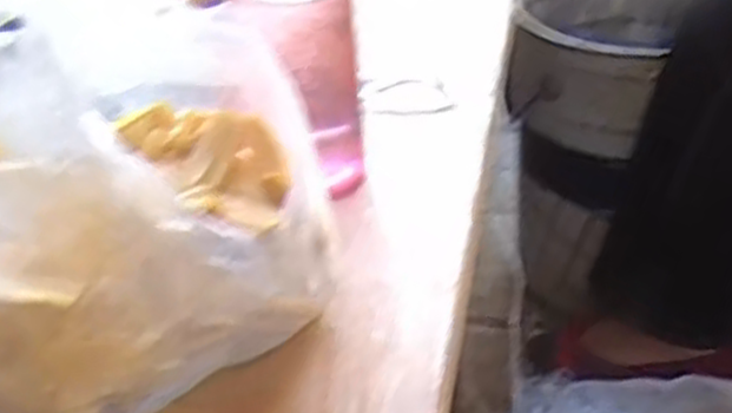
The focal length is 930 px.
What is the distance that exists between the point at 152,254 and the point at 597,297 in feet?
2.763

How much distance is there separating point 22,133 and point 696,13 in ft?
1.840

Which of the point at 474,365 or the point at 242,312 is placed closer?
the point at 242,312

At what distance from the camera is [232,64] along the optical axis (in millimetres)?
421

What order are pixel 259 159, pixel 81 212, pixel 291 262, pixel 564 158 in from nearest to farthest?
pixel 81 212
pixel 291 262
pixel 259 159
pixel 564 158

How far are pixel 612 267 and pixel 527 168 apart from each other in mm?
151

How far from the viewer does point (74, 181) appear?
0.364 m

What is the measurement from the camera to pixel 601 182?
3.446 ft

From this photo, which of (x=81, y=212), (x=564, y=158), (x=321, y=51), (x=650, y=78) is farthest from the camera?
(x=564, y=158)

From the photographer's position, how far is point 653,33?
4.021 feet

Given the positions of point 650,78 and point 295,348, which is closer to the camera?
point 295,348

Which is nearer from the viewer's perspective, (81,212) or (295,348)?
(81,212)

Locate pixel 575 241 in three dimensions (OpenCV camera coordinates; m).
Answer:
(0.243, 0.040, 1.102)

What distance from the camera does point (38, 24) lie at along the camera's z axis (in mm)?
398

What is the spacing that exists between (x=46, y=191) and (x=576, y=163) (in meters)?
0.781

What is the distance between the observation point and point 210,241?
15.20 inches

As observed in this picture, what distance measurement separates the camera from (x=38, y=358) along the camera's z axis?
0.382 metres

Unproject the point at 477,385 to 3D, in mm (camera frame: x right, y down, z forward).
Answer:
(126, 202, 1064)

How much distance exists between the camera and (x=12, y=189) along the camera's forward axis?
1.193 ft

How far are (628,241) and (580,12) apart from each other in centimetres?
33.8

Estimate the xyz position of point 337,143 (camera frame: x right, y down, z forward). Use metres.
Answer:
(-0.017, -0.038, 0.565)

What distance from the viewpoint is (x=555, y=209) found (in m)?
1.095

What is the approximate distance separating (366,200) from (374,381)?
0.498 feet
